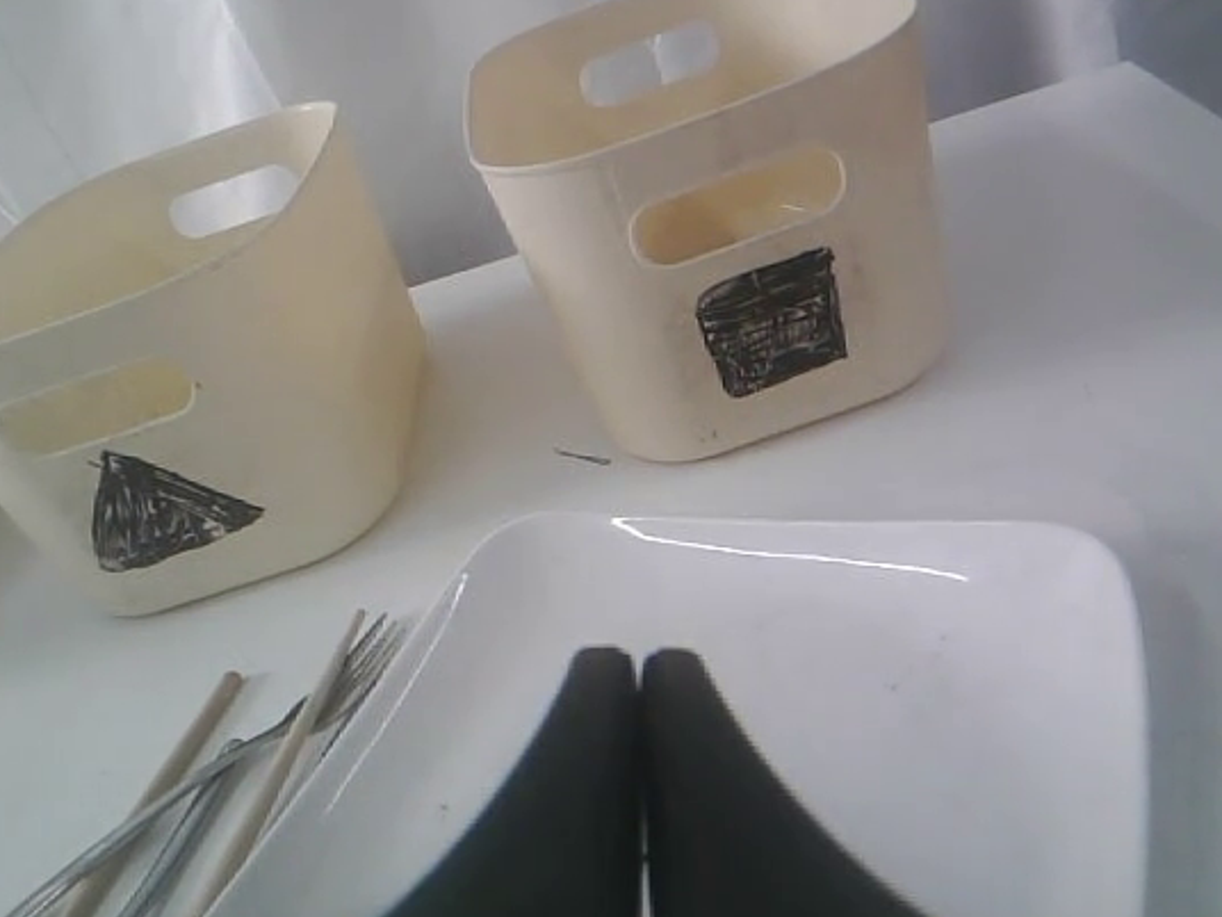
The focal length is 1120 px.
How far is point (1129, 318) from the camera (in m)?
0.41
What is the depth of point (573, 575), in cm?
37.8
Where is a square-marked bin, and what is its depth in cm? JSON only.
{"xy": [764, 204], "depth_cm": 55.7}
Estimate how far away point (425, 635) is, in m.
0.36
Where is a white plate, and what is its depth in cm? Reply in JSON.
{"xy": [935, 678], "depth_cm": 29.7}
